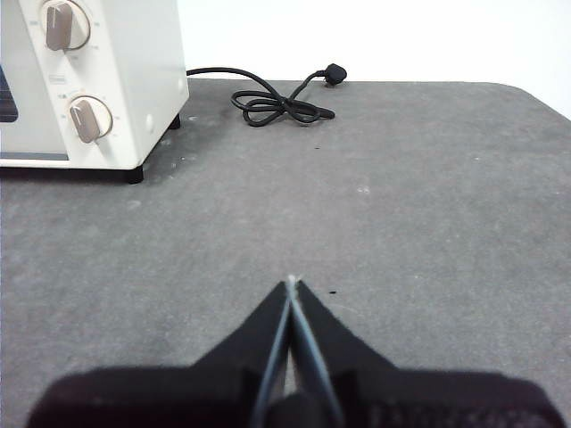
For this photo, is the spot at x=516, y=53 or the spot at x=57, y=86 closer to the camera? -> The closer one is the spot at x=57, y=86.
Seen from the camera, which is farther off, the spot at x=339, y=22 or the spot at x=315, y=119? -> The more distant is the spot at x=339, y=22.
Pick the nearer of the spot at x=376, y=218 and the spot at x=458, y=28. -> Closer: the spot at x=376, y=218
Please estimate how far the spot at x=339, y=22 lies from the spot at x=458, y=28. Report lengths in mm. -> approx 198 mm
Any idea how far the spot at x=57, y=86 is from the spot at x=70, y=254? Report lengths in mm. -> Approximately 141 mm.
